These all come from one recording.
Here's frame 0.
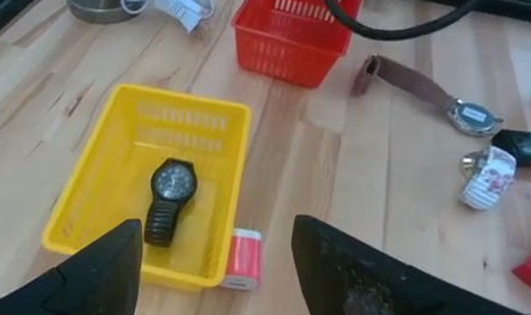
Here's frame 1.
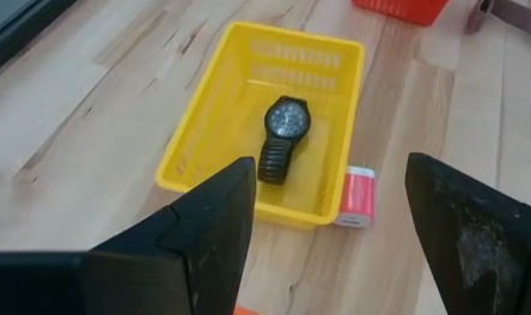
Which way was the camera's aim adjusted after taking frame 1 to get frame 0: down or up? up
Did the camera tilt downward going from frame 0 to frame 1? yes
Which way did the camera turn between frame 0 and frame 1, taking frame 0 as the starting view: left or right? left
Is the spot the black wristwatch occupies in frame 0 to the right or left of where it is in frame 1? left
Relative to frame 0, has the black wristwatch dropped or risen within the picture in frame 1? risen
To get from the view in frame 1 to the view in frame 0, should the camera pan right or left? right
